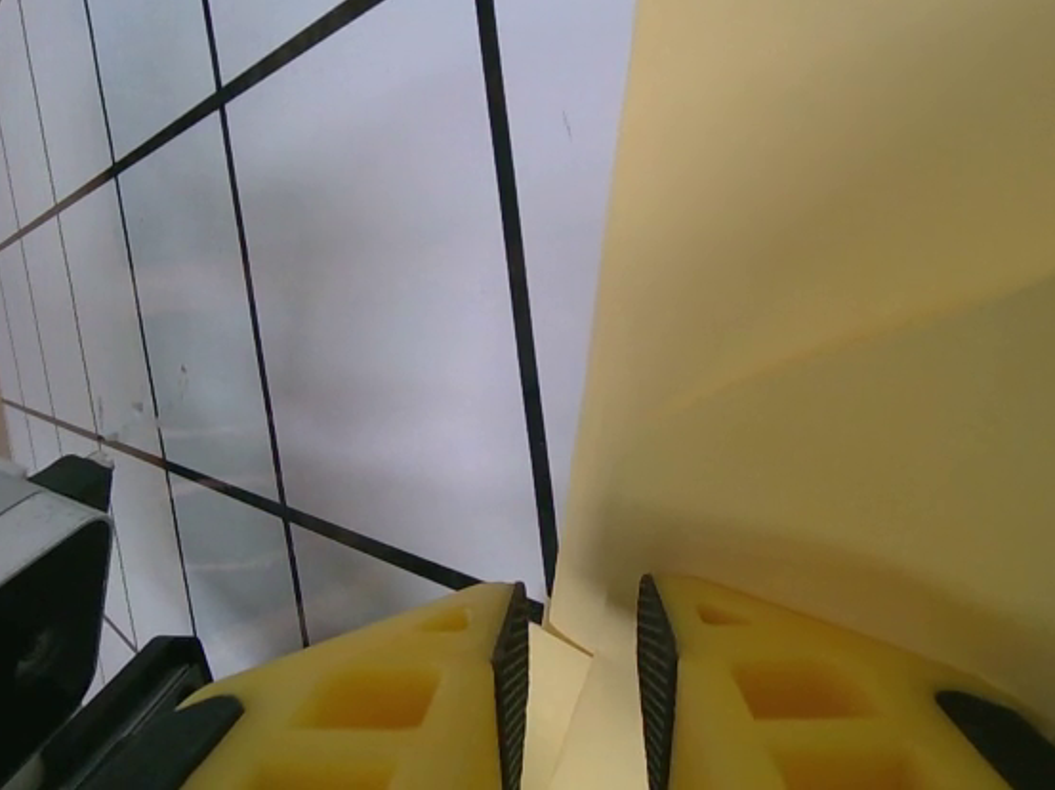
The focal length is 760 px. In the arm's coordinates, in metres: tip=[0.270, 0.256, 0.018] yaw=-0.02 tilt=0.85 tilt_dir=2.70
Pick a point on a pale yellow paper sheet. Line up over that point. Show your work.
Pale yellow paper sheet: at (882, 407)
Spot straight below the gripper: (633, 594)
Offset right in the image ≈ 0.031 m
Offset up in the image ≈ 0.031 m
Image right, in the arm's axes = (cos(yaw), sin(yaw)) = (cos(-0.02), sin(-0.02)) = (1.000, -0.020)
Image up, in the arm's axes = (-sin(yaw), cos(yaw)) = (0.020, 1.000)
Move = offset right × image right + offset up × image up = 0.031 × (1.000, -0.020) + 0.031 × (0.020, 1.000) = (0.032, 0.030) m
New position = tip + move = (0.270, 0.256) + (0.032, 0.030) = (0.302, 0.286) m
Length of the move = √(0.032² + 0.030²) = 0.044 m
Lined up already (within 0.02 m)? 0.044 ≥ 0.02, so no
